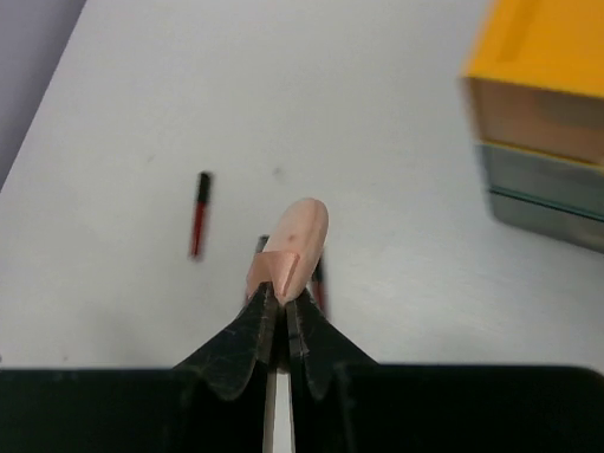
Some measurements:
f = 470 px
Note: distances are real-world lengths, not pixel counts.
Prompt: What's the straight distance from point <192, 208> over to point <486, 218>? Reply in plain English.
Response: Point <486, 218> lies at a distance from point <192, 208> of about 12.5 inches.

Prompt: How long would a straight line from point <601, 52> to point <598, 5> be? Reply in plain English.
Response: As the crow flies, point <601, 52> to point <598, 5> is 0.8 inches.

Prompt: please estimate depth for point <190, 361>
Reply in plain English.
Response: The camera sees point <190, 361> at a depth of 3.4 inches.

